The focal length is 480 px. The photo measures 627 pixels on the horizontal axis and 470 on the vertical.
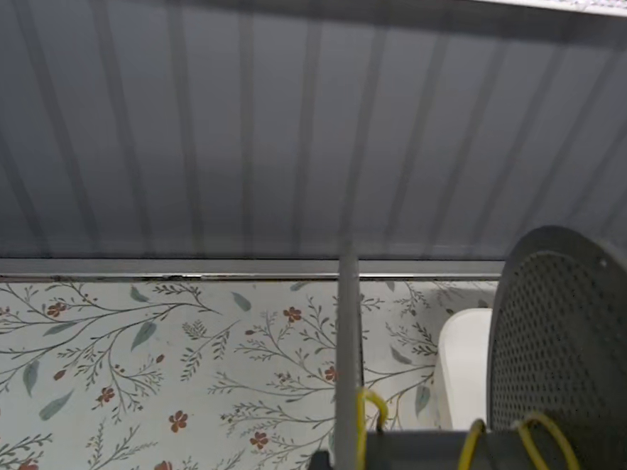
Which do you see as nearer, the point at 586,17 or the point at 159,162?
the point at 586,17

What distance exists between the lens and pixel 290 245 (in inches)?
23.11

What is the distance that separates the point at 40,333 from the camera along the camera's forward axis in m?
0.49

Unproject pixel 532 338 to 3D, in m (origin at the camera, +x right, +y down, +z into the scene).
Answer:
(0.069, 0.030, 0.149)

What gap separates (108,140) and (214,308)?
190 mm

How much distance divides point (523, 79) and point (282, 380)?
1.172ft

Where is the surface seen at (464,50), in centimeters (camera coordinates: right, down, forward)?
(13.6, -15.6, 41.3)

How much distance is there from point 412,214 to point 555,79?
8.05 inches

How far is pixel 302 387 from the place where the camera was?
1.558 ft

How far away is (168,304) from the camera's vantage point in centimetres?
52.3

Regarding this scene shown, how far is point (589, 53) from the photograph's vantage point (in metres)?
0.42

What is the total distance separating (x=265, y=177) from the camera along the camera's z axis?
0.51 m

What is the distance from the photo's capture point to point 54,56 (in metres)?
0.41

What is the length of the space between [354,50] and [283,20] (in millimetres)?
66

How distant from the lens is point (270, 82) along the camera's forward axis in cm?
43.0

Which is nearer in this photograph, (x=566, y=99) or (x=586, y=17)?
(x=586, y=17)

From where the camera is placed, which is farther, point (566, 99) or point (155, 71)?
point (566, 99)

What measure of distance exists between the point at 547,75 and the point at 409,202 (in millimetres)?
191

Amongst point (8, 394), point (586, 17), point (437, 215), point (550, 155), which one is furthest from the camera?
point (437, 215)

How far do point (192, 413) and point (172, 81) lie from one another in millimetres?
280

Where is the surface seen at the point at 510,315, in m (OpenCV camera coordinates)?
(0.071, 0.027, 0.168)

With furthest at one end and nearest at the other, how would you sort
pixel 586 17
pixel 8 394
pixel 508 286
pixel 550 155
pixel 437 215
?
1. pixel 437 215
2. pixel 550 155
3. pixel 8 394
4. pixel 586 17
5. pixel 508 286

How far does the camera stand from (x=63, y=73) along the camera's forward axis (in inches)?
16.42
